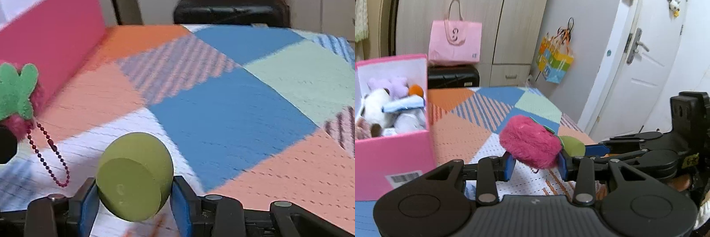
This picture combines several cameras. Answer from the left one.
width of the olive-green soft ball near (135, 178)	33 millimetres
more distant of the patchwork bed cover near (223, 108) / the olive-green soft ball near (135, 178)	The patchwork bed cover
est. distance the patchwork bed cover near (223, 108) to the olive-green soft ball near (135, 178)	181 millimetres
